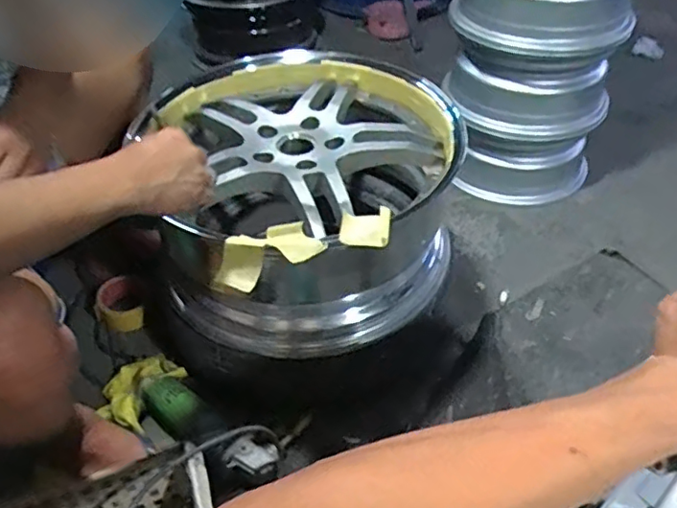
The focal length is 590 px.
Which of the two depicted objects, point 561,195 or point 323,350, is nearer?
point 323,350

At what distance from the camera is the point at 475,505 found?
0.251 metres

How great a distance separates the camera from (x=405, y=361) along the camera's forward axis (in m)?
1.056

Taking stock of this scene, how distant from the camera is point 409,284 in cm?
88.8

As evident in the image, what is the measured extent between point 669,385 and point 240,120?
2.448 feet

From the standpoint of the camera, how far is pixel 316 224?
75.8 cm

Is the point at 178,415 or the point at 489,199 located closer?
the point at 178,415

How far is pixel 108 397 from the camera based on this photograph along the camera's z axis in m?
0.953

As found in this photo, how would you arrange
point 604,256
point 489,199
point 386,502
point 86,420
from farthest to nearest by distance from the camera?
1. point 489,199
2. point 604,256
3. point 86,420
4. point 386,502

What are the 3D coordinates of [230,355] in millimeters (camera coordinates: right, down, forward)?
(-166, 155, 910)

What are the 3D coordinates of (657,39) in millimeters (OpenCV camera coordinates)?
(994, -668, 1847)

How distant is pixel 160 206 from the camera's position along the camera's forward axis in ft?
1.864

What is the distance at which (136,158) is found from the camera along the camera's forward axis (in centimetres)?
56.3

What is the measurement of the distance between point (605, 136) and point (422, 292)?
3.043 ft

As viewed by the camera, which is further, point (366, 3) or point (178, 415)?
point (366, 3)

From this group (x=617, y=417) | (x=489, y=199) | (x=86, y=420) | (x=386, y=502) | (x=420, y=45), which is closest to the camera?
(x=386, y=502)

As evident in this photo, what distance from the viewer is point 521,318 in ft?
3.502

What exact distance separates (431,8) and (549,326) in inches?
51.90

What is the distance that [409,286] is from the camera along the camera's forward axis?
88.7 centimetres

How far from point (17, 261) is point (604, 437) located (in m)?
0.465

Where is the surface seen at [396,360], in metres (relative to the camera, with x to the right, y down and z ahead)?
(0.103, 0.190, 1.054)

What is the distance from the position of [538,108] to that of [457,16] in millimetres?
261

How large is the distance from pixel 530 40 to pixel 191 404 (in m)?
0.938
